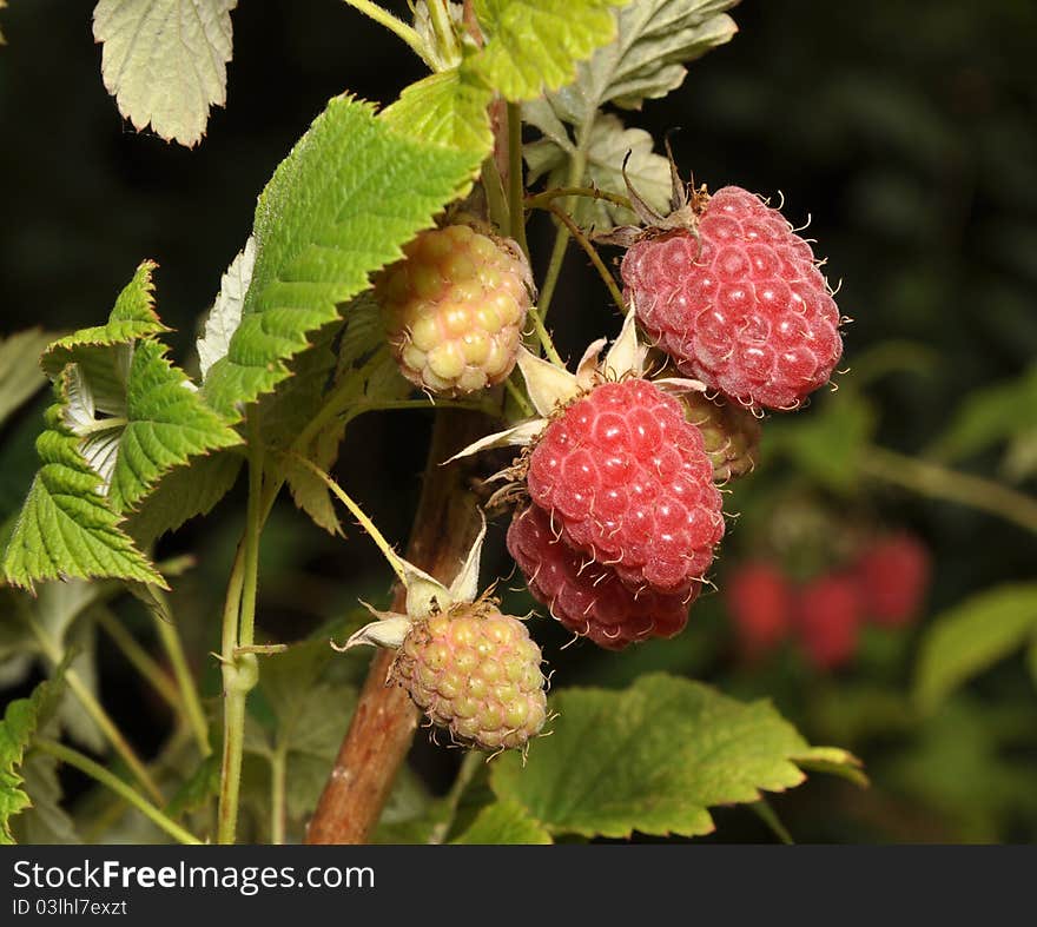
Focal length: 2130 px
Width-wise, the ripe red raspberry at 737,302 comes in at 1.7 cm.
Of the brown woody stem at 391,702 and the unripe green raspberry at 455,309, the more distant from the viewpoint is the brown woody stem.
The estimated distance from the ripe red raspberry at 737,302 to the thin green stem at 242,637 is 5.6 cm.
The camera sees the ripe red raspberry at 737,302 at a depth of 20.0 cm.
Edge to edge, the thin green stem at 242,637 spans 0.3 cm.
